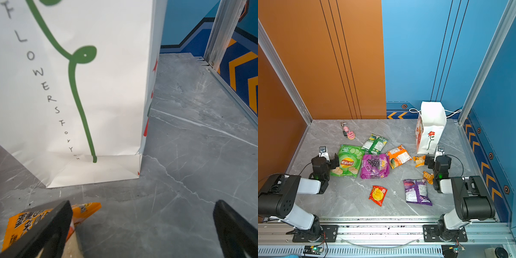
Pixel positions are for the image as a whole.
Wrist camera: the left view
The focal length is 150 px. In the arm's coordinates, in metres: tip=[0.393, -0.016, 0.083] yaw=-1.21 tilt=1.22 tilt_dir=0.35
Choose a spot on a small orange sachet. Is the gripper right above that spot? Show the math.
Small orange sachet: at (30, 220)
Where the gripper would land: (139, 230)
Offset right in the picture: about -0.102 m
Offset up in the picture: about 0.005 m
Picture right, in the arm's axes = (cos(yaw), sin(yaw)) = (cos(-1.21), sin(-1.21)) = (0.353, -0.936)
Picture up, in the arm's axes = (-sin(yaw), cos(yaw)) = (0.936, 0.353)
Move = offset right * picture right + offset up * picture up = -0.102 * (0.353, -0.936) + 0.005 * (0.936, 0.353) = (-0.031, 0.097) m
Target = tip + move = (0.393, -0.016) + (-0.031, 0.097) = (0.362, 0.081) m
Distance to move = sqrt((-0.031)^2 + 0.097^2) = 0.102 m
Lined up (within 0.02 m)? 0.102 >= 0.02, so no
